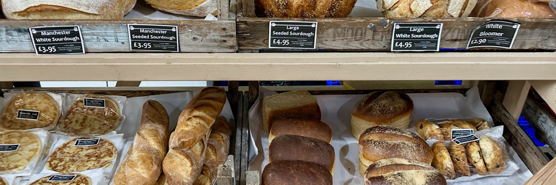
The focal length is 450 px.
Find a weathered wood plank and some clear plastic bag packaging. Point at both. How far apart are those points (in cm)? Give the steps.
Weathered wood plank: pixel (518, 138), depth ~ 119.5 cm
Clear plastic bag packaging: pixel (84, 152), depth ~ 117.4 cm
Gap in the image plane ~ 113.1 cm
Depth gap = 119.5 - 117.4 = 2.1 cm
Distance = sqrt(gap in the image plane**2 + depth gap**2) = sqrt(113.1**2 + 2.1**2) = 113.1 cm
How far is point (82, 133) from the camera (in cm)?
125.4
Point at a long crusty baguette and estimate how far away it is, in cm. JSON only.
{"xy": [197, 118], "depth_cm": 108.3}
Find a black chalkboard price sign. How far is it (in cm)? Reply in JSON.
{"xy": [494, 34], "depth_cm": 90.2}
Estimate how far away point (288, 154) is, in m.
1.060
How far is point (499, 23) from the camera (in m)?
0.890
